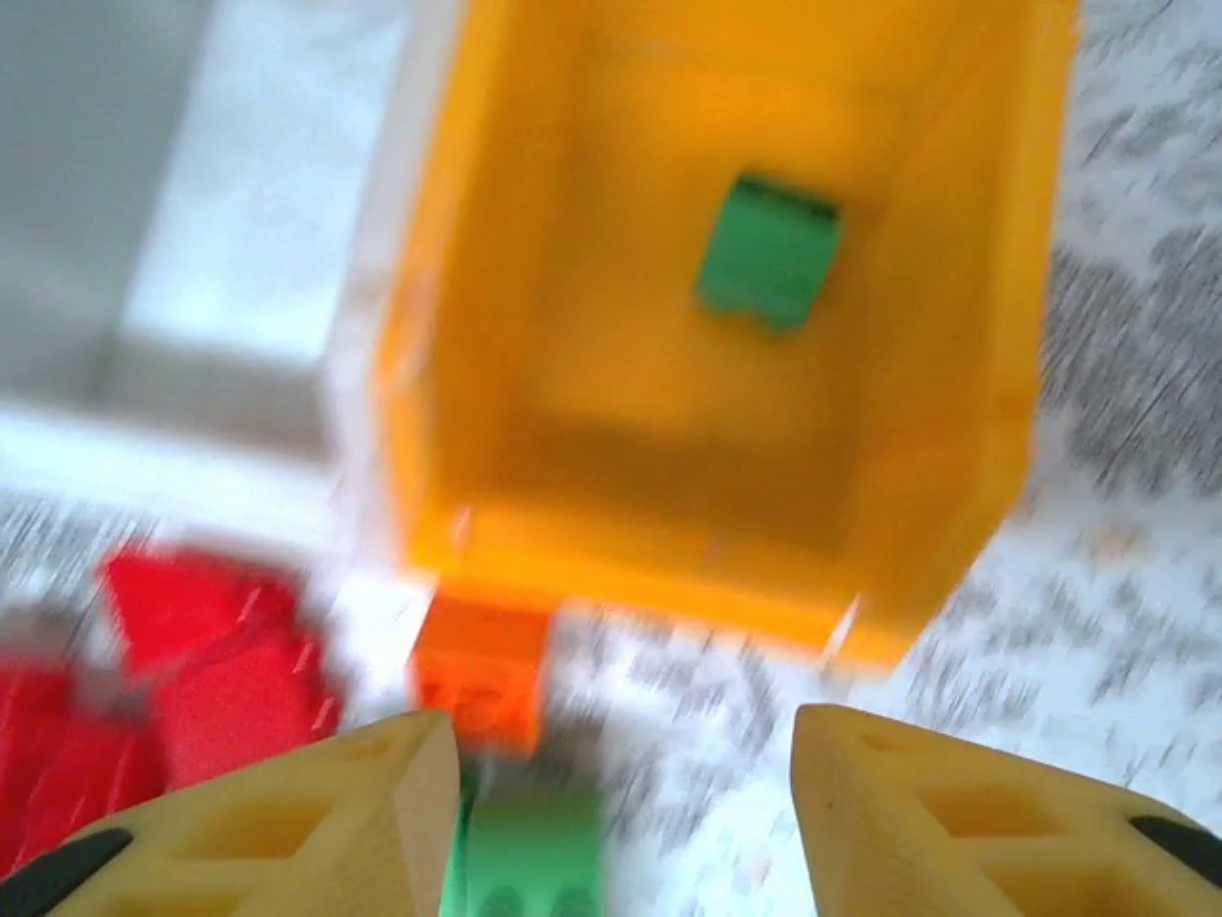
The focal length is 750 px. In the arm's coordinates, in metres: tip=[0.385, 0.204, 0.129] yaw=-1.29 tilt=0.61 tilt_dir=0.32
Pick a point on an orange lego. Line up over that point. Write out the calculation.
Orange lego: pixel (484, 675)
Going straight down, the gripper lands at: (634, 655)
Error right in the image: about -0.037 m
Error up in the image: about -0.001 m
Image right, in the arm's axes = (cos(yaw), sin(yaw)) = (cos(-1.29), sin(-1.29)) = (0.277, -0.961)
Image up, in the arm's axes = (-sin(yaw), cos(yaw)) = (0.961, 0.277)
Move = error right * image right + error up * image up = -0.037 * (0.277, -0.961) + (-0.001) * (0.961, 0.277) = (-0.011, 0.035) m
Goal = tip + move = (0.385, 0.204) + (-0.011, 0.035) = (0.374, 0.239) m
Distance to move = sqrt((-0.011)^2 + 0.035^2) = 0.037 m
Lined up before the move (within 0.02 m)? 0.037 >= 0.02, so no
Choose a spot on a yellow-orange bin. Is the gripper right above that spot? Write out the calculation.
Yellow-orange bin: pixel (764, 497)
Going straight down, the gripper lands at: (634, 655)
Error right in the image: about 0.037 m
Error up in the image: about 0.042 m
Image right, in the arm's axes = (cos(yaw), sin(yaw)) = (cos(-1.29), sin(-1.29)) = (0.277, -0.961)
Image up, in the arm's axes = (-sin(yaw), cos(yaw)) = (0.961, 0.277)
Move = error right * image right + error up * image up = 0.037 * (0.277, -0.961) + 0.042 * (0.961, 0.277) = (0.051, -0.024) m
Goal = tip + move = (0.385, 0.204) + (0.051, -0.024) = (0.436, 0.180) m
Distance to move = sqrt(0.051^2 + (-0.024)^2) = 0.056 m
Lined up (within 0.02 m)? 0.056 >= 0.02, so no
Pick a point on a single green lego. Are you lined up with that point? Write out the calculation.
Single green lego: pixel (768, 249)
Going straight down, the gripper lands at: (634, 655)
Error right in the image: about 0.035 m
Error up in the image: about 0.100 m
Image right, in the arm's axes = (cos(yaw), sin(yaw)) = (cos(-1.29), sin(-1.29)) = (0.277, -0.961)
Image up, in the arm's axes = (-sin(yaw), cos(yaw)) = (0.961, 0.277)
Move = error right * image right + error up * image up = 0.035 * (0.277, -0.961) + 0.100 * (0.961, 0.277) = (0.106, -0.006) m
Goal = tip + move = (0.385, 0.204) + (0.106, -0.006) = (0.491, 0.198) m
Distance to move = sqrt(0.106^2 + (-0.006)^2) = 0.106 m
Lined up (within 0.02 m)? 0.106 >= 0.02, so no
